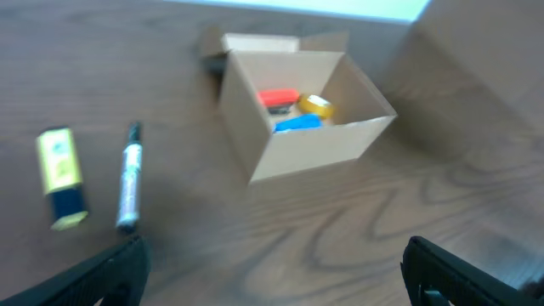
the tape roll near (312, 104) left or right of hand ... right
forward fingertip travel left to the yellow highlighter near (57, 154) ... 181 mm
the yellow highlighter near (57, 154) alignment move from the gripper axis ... left 223 mm, down 52 mm
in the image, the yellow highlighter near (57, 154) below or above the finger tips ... above
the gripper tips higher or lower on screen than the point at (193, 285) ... higher
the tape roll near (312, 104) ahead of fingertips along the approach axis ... 358 mm
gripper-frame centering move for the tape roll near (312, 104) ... right 60 mm, down 52 mm
